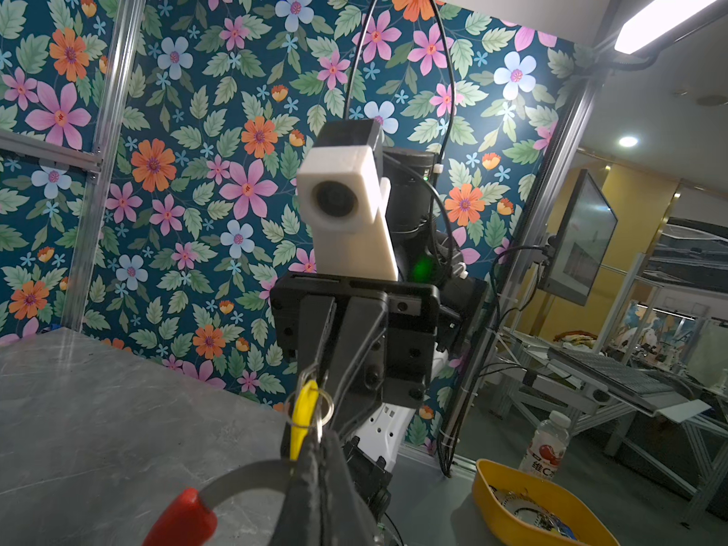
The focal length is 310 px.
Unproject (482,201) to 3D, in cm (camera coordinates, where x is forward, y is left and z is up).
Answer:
(73.8, -25.9, 15.1)

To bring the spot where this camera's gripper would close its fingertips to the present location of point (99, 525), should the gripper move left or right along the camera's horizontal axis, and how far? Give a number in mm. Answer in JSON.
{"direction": "left", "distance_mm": 328}

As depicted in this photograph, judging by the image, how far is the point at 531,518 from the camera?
680 mm

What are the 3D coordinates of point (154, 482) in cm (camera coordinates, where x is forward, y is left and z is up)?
(42.7, 32.5, -30.4)

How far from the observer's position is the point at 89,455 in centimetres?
41.8

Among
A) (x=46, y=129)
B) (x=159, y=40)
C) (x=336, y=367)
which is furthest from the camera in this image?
(x=159, y=40)

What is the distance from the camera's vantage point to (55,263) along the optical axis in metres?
0.636

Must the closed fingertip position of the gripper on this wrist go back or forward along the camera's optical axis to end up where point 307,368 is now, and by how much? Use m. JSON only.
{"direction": "forward", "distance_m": 0.047}

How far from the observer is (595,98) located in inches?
27.45

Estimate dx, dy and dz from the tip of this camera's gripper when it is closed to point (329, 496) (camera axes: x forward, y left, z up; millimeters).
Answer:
(-24, -6, 4)

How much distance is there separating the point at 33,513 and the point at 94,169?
65.2cm

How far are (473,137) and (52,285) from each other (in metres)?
1.040

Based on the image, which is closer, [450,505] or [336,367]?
[336,367]

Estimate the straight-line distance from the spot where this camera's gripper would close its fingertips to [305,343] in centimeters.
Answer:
6.4

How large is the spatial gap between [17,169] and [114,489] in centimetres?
58.7

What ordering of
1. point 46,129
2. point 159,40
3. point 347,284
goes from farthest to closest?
point 159,40
point 46,129
point 347,284

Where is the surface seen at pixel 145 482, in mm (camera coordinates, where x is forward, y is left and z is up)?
(423, 336, -301)

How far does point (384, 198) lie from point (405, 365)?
0.093m

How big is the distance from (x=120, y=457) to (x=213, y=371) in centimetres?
32.5

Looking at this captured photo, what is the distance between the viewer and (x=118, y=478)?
0.408 m

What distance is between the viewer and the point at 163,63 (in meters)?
0.668

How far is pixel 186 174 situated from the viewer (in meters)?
0.700

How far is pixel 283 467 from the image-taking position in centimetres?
9.9

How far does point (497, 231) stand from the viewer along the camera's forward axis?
0.748 metres

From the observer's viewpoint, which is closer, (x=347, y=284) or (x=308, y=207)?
(x=308, y=207)

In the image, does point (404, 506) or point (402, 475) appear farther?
point (402, 475)

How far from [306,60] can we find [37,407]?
82.6cm
